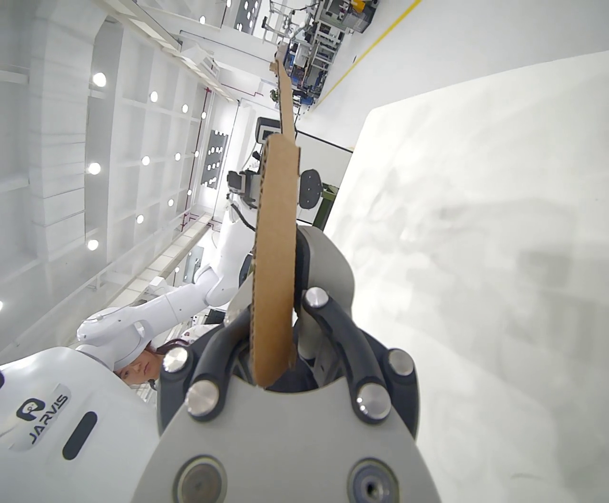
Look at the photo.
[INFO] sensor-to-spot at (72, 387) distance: 31.1 centimetres.
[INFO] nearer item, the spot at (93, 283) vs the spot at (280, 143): The spot at (280, 143).
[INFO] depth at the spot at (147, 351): 88.0 centimetres.
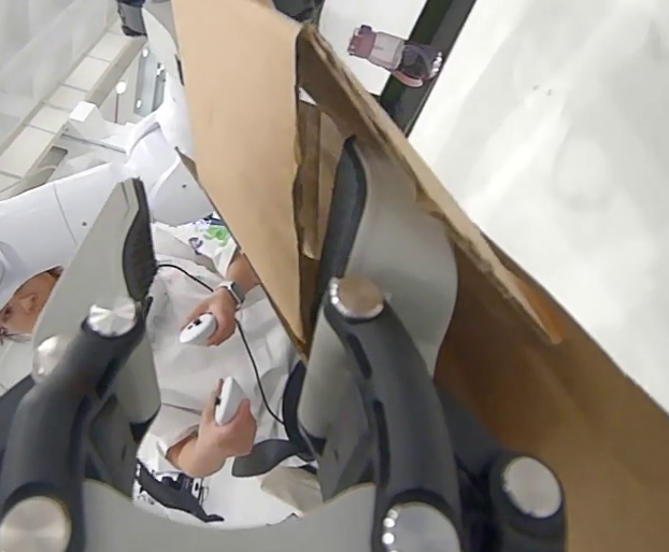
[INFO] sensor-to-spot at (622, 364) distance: 27.1 centimetres.
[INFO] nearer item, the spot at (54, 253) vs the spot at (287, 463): The spot at (54, 253).
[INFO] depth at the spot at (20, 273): 51.3 centimetres.
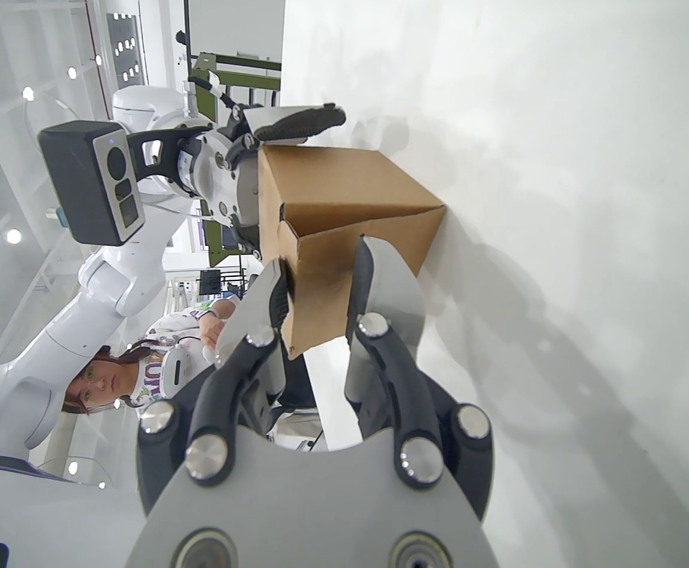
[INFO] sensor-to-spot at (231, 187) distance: 19.4 centimetres.
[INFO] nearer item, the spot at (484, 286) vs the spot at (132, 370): The spot at (484, 286).
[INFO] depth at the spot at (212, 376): 7.5 centimetres.
